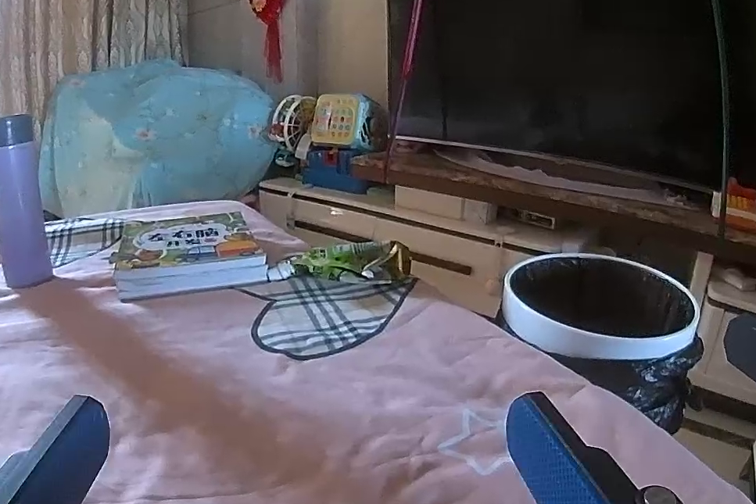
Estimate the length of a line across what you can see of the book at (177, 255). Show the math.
Real size: about 15.0 cm
Endpoints: (114, 262), (260, 247)
Size in the image = sqrt((260 - 114)^2 + (262 - 247)^2) = 147 px
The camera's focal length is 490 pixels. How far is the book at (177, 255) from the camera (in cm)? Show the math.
Depth = focal length * real size / size in the image = 490 * 15.0 / 147 = 50.0 cm
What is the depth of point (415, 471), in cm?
23.1
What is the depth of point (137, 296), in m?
0.439
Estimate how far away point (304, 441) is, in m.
0.259
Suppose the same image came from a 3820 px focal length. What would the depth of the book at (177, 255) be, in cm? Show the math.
Depth = focal length * real size / size in the image = 3820 * 15.0 / 147 = 389.8 cm
